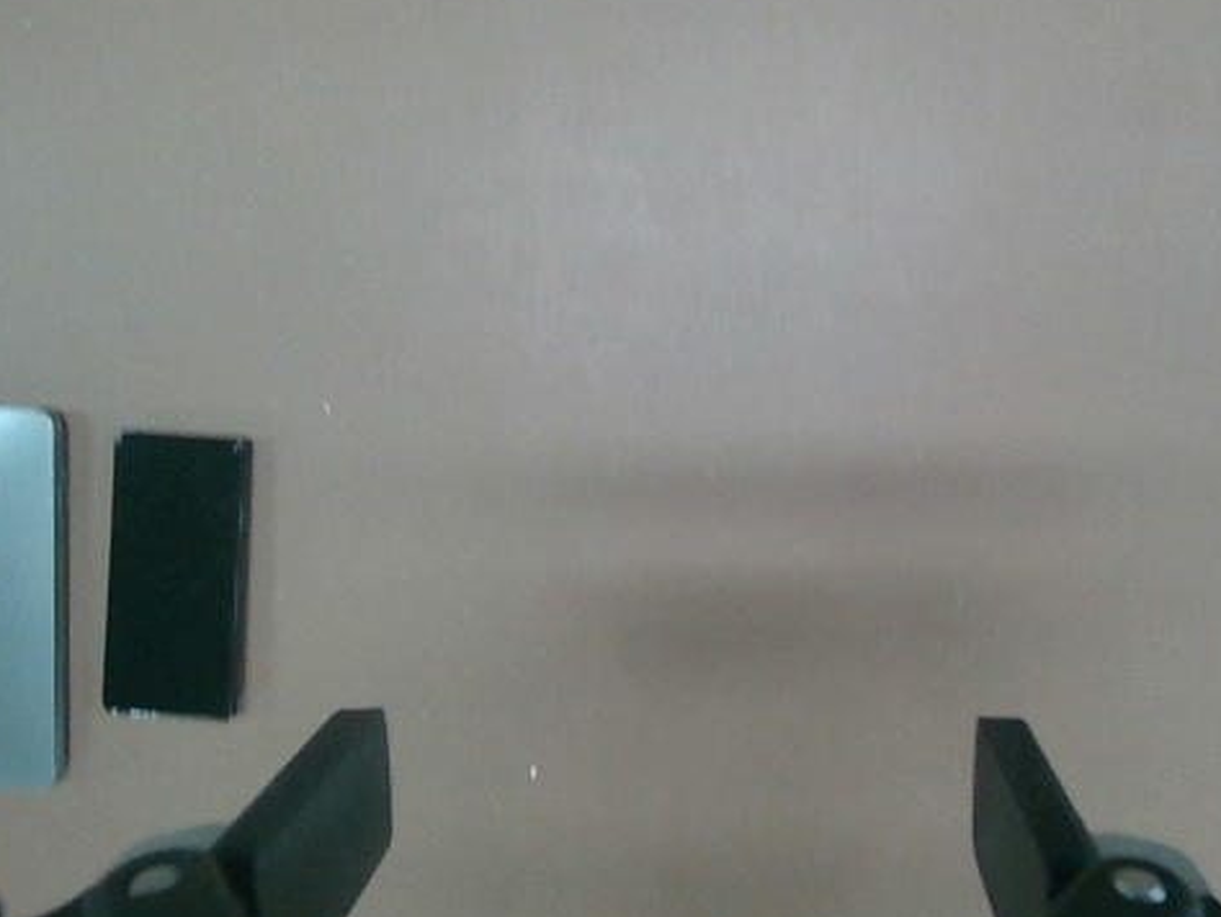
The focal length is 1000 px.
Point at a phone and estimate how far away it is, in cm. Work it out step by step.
Pixel: (181, 575)
Edges: (171, 715), (185, 437)
Size in the image = sqrt((185 - 171)**2 + (715 - 437)**2) = 278 px
True size ~ 15.5 cm
Depth = focal length * true size / size in the image = 1000 * 15.5 / 278 = 55.8 cm
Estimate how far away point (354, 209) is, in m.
0.539
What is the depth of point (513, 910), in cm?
56.4
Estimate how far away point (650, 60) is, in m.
0.536
